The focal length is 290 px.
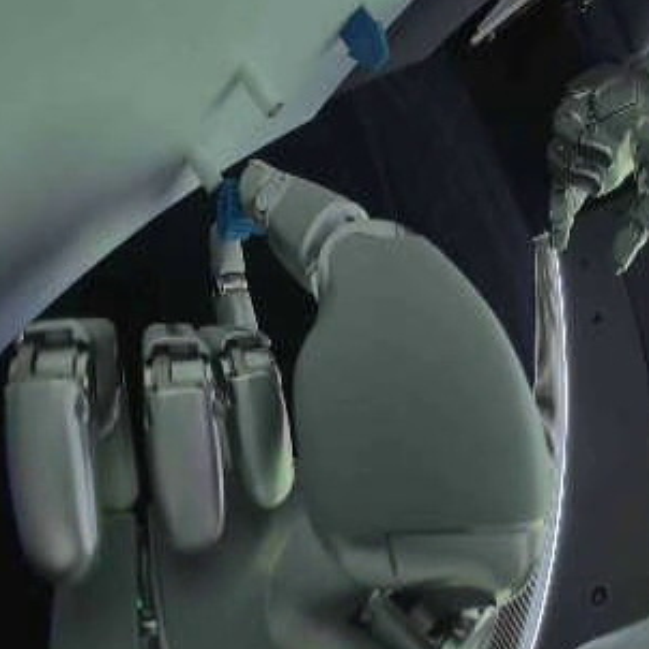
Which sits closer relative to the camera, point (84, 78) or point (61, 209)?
point (84, 78)

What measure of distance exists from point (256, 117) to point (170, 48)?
0.094m

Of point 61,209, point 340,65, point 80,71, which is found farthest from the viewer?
point 340,65

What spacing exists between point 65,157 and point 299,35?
102 mm

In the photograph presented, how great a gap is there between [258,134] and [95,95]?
0.136 m

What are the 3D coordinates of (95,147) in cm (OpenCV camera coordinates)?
(-6.6, -4.1, 6.1)

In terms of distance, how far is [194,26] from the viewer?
0.056m

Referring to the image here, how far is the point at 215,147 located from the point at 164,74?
0.241 feet

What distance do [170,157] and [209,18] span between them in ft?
0.195

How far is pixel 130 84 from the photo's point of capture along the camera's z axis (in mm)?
54

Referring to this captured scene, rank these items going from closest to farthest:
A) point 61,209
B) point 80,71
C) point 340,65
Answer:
point 80,71 < point 61,209 < point 340,65

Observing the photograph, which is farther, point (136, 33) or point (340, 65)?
point (340, 65)

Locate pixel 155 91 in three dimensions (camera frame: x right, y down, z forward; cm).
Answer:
(-5.0, -5.5, 6.5)

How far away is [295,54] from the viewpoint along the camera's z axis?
0.114 metres

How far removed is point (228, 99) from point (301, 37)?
0.041 m

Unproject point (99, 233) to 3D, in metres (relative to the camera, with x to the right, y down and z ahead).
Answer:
(-0.096, -0.030, 0.098)

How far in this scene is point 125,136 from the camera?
0.069 metres

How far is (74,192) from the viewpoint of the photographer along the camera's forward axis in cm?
6.6

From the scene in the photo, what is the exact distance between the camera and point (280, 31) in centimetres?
8.9

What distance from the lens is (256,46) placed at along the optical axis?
8.6 centimetres

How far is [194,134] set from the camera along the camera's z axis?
0.345 feet

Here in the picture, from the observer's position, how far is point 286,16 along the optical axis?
0.272ft
